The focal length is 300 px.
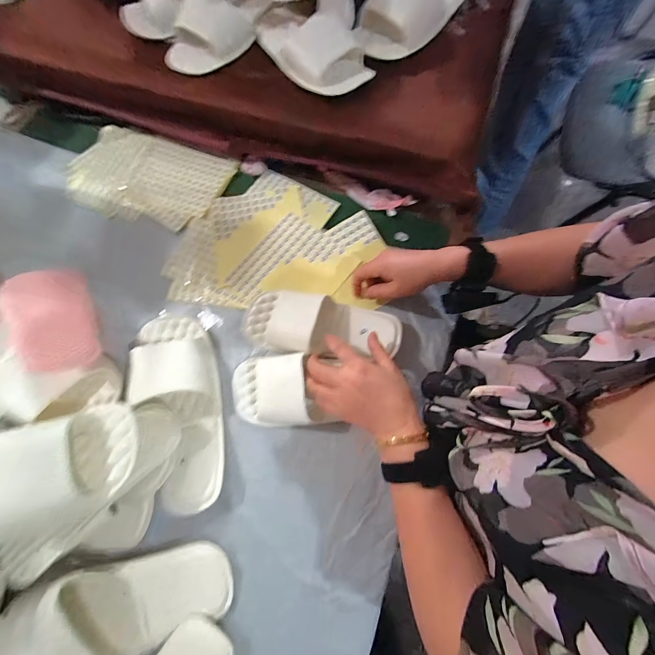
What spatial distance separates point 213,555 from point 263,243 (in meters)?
0.444

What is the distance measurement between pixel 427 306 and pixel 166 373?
396mm

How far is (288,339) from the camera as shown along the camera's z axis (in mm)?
429

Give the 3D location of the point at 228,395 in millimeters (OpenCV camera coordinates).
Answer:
(-144, 99, 435)

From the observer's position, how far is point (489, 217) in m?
1.031

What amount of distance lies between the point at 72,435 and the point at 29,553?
5.27 inches

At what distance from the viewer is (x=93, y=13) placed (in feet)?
1.729

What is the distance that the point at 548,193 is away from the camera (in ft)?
3.921

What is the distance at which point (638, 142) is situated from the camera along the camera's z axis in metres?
0.744

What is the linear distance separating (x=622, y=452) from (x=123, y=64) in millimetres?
805

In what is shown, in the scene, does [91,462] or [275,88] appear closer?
[91,462]

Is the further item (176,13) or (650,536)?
(176,13)

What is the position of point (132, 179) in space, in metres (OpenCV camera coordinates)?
(-0.356, -0.271, 0.546)

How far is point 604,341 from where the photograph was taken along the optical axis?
228 millimetres

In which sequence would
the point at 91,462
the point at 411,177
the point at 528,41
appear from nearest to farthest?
the point at 91,462 < the point at 411,177 < the point at 528,41

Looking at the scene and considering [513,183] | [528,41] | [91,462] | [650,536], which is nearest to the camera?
[650,536]

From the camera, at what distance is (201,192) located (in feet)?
1.766

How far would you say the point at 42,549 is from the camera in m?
0.333

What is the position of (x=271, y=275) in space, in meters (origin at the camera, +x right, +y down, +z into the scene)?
(-0.090, -0.085, 0.482)

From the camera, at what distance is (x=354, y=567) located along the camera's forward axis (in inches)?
14.70

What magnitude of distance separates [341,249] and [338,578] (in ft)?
1.504

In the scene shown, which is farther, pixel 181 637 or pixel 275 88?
pixel 275 88

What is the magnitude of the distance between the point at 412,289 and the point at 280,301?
0.198 m
